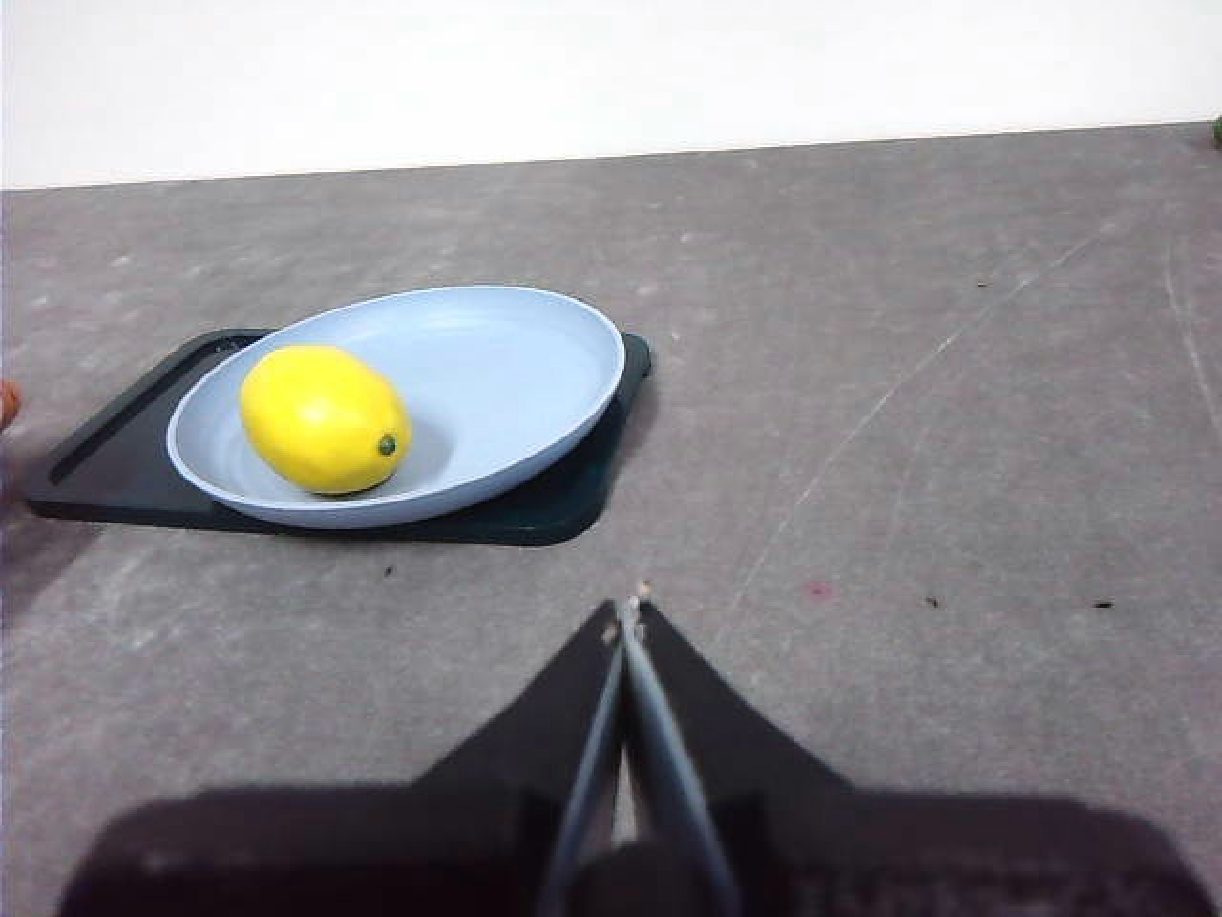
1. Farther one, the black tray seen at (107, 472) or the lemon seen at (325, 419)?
black tray
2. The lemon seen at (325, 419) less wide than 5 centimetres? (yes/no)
no
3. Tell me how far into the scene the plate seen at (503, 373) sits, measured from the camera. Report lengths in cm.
42.5
